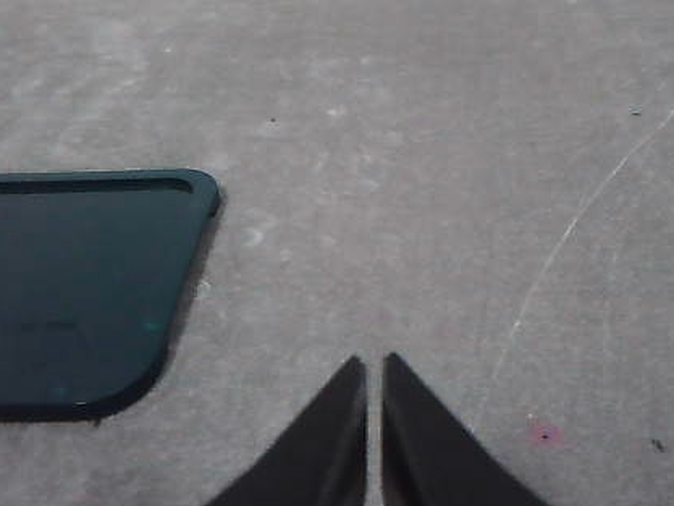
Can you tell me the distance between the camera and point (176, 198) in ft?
1.257

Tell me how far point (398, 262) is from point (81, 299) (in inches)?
5.49

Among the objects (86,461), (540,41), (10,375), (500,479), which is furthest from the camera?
(540,41)

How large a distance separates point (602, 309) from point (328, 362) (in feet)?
0.382

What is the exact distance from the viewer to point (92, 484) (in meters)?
0.251

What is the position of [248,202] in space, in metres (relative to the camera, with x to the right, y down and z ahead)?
(-0.046, -0.026, 0.382)

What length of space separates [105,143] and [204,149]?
0.062 meters

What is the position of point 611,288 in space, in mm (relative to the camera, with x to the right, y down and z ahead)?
(119, 15, 313)

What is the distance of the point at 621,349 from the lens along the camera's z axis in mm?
284

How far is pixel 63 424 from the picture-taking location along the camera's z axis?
0.272m

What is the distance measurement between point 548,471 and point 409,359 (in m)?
0.067

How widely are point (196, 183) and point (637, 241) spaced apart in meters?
0.224

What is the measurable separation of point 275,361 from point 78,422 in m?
0.073

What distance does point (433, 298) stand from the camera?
315mm

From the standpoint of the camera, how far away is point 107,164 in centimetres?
42.2

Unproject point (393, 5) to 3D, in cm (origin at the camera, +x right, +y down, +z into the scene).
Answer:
(4.9, -21.4, 61.6)

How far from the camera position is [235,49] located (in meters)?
0.554

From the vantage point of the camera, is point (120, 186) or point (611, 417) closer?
point (611, 417)

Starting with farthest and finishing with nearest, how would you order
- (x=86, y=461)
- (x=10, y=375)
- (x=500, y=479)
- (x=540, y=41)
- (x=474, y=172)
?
(x=540, y=41) > (x=474, y=172) > (x=10, y=375) > (x=86, y=461) > (x=500, y=479)

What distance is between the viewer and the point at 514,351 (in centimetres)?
28.6

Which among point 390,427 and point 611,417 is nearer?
point 390,427

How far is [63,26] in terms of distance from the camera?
0.611 meters

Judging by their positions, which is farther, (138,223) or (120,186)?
(120,186)
